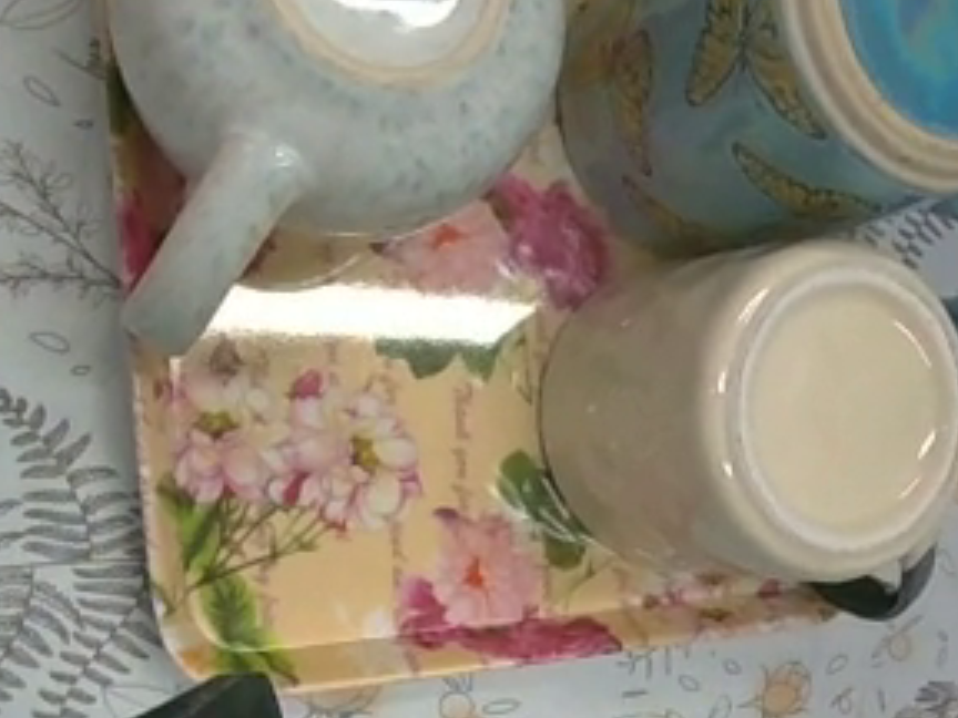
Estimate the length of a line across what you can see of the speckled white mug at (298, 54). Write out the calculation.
True size ~ 9.1 cm
Edge pixels: (119, 65), (561, 38)
Apparent size = sqrt((561 - 119)**2 + (65 - 38)**2) = 443 px
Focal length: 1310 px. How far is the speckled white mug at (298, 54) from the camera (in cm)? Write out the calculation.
Distance = focal length * true size / apparent size = 1310 * 9.1 / 443 = 26.9 cm
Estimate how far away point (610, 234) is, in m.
0.377
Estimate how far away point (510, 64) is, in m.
0.273
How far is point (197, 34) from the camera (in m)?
0.250
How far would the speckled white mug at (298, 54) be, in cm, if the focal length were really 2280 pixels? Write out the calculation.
Distance = focal length * true size / apparent size = 2280 * 9.1 / 443 = 46.8 cm
